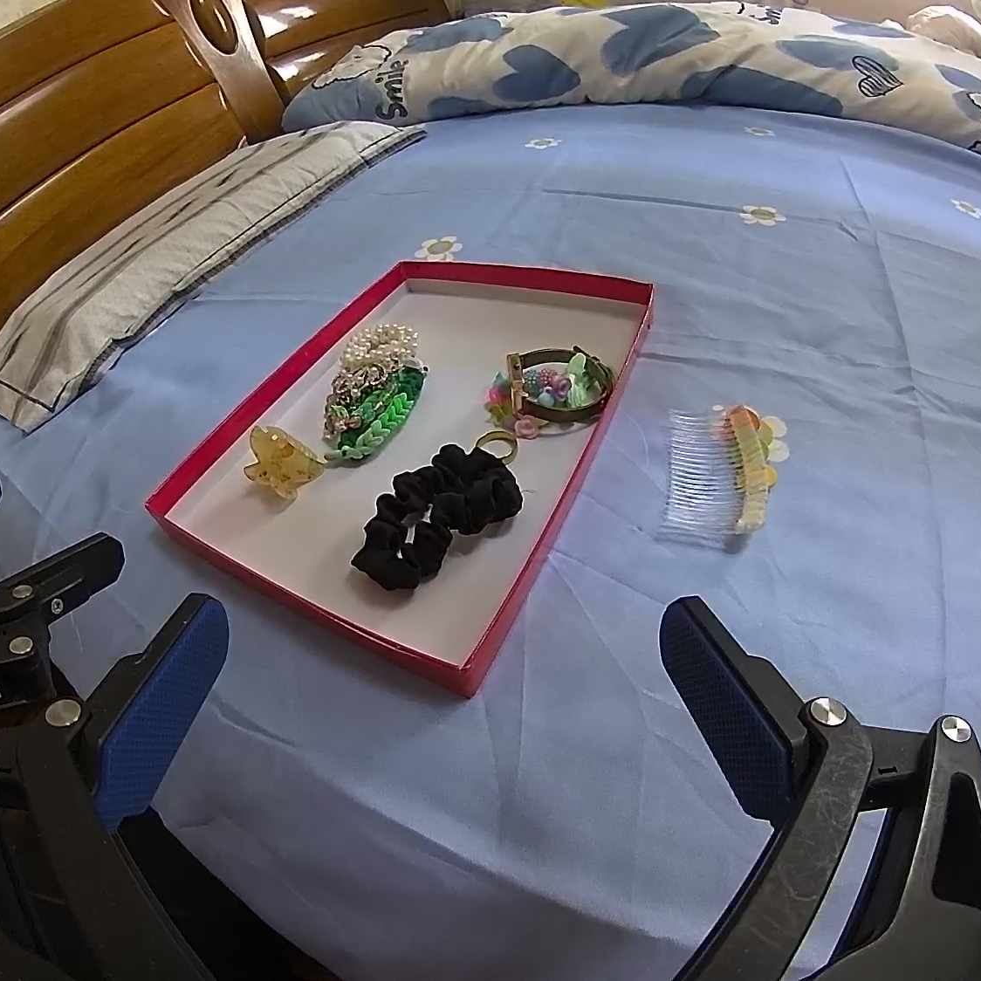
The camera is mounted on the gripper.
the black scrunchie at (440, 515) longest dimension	3 inches
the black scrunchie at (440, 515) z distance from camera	9 inches
